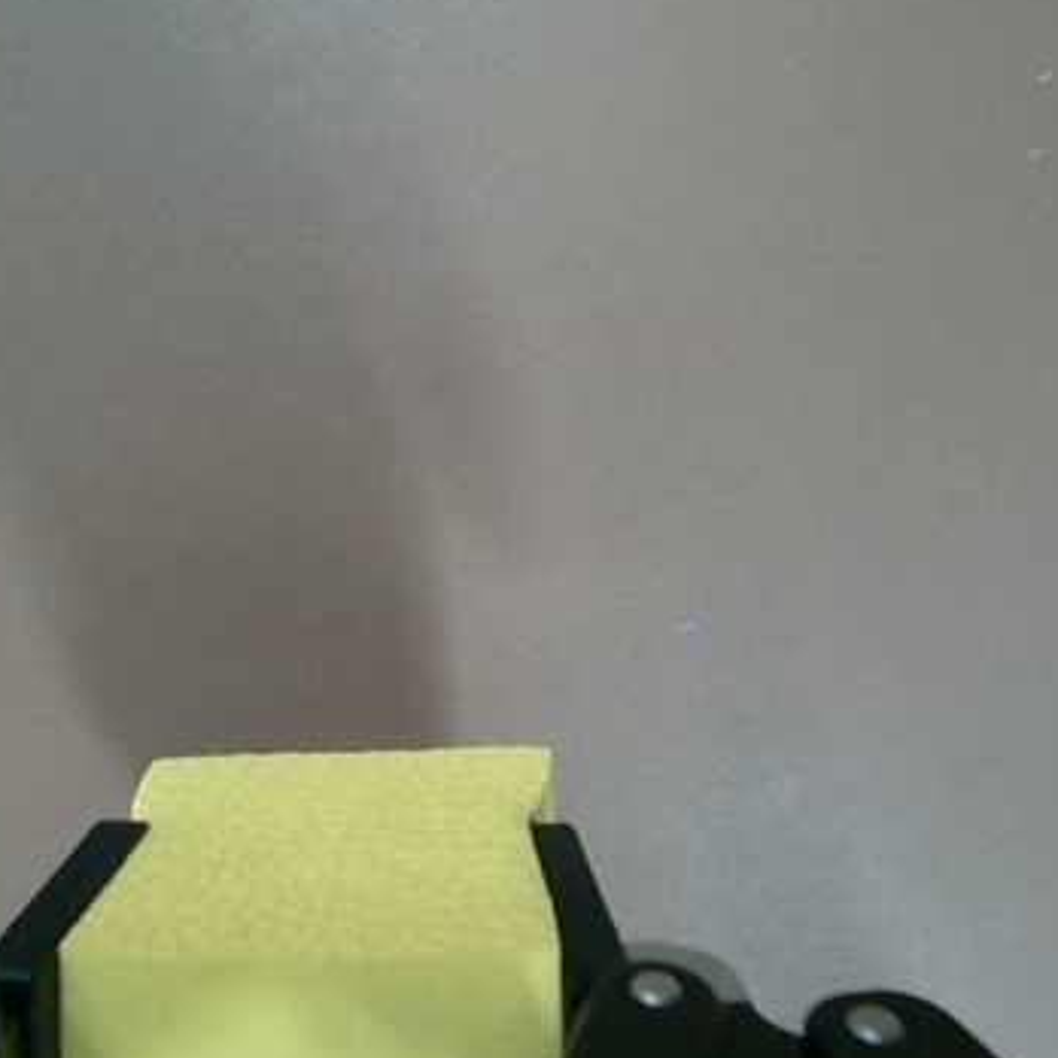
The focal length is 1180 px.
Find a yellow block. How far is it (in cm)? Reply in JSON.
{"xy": [317, 998], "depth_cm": 12.7}
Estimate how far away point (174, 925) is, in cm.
13.1
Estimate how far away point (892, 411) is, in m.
0.234
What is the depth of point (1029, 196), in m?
0.230
